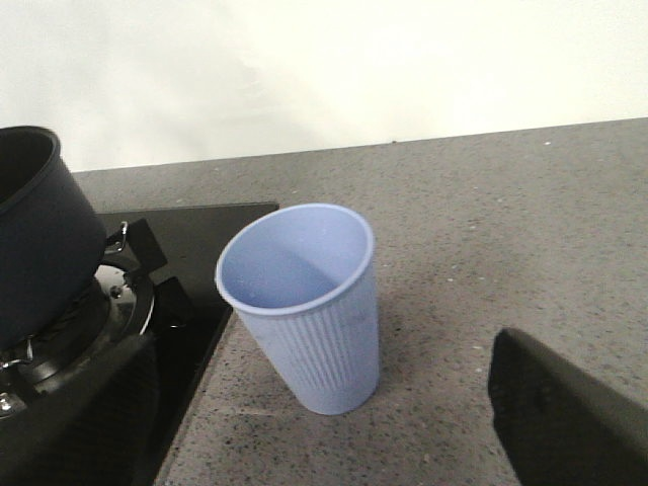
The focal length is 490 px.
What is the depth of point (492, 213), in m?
0.403
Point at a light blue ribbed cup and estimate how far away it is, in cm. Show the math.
Location: (296, 272)
Edge pixels: (292, 206), (301, 402)
Size in the image = sqrt((301 - 292)^2 + (402 - 206)^2) = 196 px
Actual size: about 11.4 cm
Depth = focal length * actual size / size in the image = 490 * 11.4 / 196 = 28.5 cm
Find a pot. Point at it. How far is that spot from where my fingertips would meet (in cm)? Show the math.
Where the fingertips would meet: pixel (330, 367), depth: about 11.7 cm
Pot: pixel (53, 233), depth: about 30.8 cm
Forward = object depth - fingertip depth = 30.8 - 11.7 = 19.1 cm
Right of the fingertips: about -17.0 cm
Down from the fingertips: about -3.1 cm
Distance = sqrt(forward^2 + right^2 + down^2) = sqrt(19.1^2 + (-17.0)^2 + (-3.1)^2) = 25.8 cm
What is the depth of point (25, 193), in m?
0.286
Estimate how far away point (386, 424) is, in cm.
28.2
